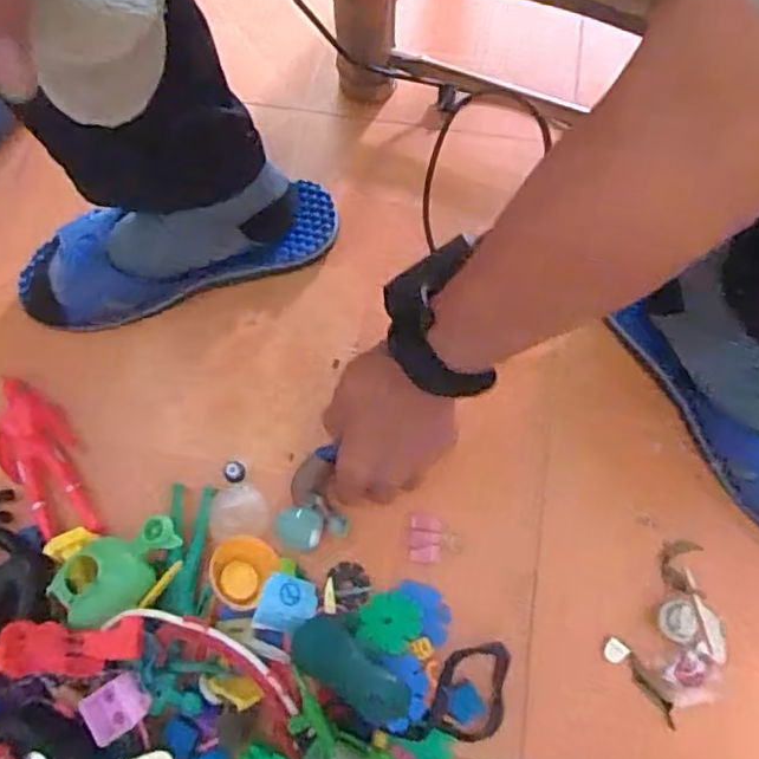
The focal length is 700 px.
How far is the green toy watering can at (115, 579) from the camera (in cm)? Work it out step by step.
Edge pixels: (53, 602), (181, 538)
True span ≈ 9.9 cm
Span in the image = sqrt((181 - 53)^2 + (602 - 538)^2) = 143 px
Depth = focal length * true span / span in the image = 700 * 9.9 / 143 = 48.5 cm
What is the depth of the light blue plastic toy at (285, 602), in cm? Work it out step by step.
Edge pixels: (255, 606), (318, 606)
True span ≈ 4.3 cm
Span in the image = 318 - 255 = 63 px
Depth = focal length * true span / span in the image = 700 * 4.3 / 63 = 47.8 cm
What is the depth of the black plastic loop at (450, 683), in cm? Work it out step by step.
Edge pixels: (469, 646), (468, 743)
True span ≈ 6.4 cm
Span in the image = sqrt((469 - 468)^2 + (743 - 646)^2) = 97 px
Depth = focal length * true span / span in the image = 700 * 6.4 / 97 = 46.2 cm
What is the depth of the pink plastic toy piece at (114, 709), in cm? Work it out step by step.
Edge pixels: (88, 729), (146, 691)
True span ≈ 4.4 cm
Span in the image = sqrt((146 - 88)^2 + (729 - 691)^2) = 69 px
Depth = focal length * true span / span in the image = 700 * 4.4 / 69 = 44.6 cm
